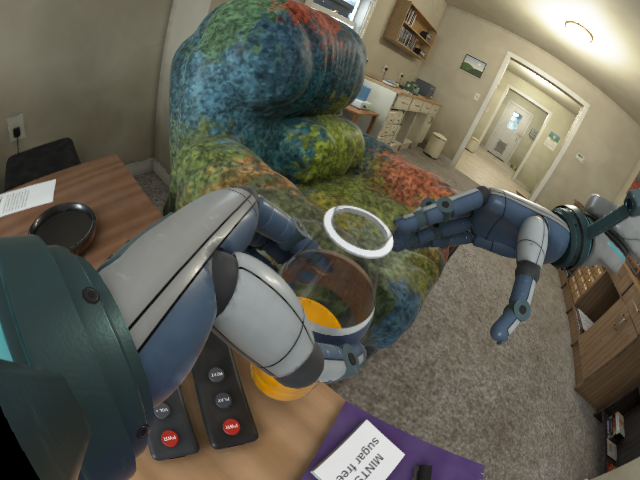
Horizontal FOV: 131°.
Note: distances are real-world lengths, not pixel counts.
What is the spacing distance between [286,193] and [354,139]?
531 millimetres

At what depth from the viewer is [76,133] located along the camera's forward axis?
3.213ft

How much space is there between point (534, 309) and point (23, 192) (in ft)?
9.617

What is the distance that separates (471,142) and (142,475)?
755.6 centimetres

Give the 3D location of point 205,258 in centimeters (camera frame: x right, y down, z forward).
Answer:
(-3.3, 0.5, 7.5)

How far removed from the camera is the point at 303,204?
1.695 ft

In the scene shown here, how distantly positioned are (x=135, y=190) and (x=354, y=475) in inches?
27.63

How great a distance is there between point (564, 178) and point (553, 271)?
156.3 cm

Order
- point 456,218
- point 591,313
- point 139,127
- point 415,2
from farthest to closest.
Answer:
1. point 415,2
2. point 591,313
3. point 139,127
4. point 456,218

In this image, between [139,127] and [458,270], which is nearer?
[139,127]

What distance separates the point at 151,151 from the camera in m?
1.464

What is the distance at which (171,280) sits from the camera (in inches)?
2.40

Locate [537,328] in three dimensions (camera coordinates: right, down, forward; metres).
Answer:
(1.641, 0.668, 1.586)

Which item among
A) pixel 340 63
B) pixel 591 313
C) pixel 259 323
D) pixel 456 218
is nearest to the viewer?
pixel 259 323

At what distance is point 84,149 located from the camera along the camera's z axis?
1071 mm

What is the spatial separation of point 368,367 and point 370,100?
2.447 metres

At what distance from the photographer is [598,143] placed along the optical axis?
2386 mm

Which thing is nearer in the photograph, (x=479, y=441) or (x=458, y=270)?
(x=479, y=441)

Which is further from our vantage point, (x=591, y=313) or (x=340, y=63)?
(x=591, y=313)

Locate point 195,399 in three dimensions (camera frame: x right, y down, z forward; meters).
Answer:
(-0.123, 0.158, 0.227)

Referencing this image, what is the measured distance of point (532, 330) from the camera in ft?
5.082

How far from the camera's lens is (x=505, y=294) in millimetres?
1773

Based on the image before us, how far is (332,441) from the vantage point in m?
0.226
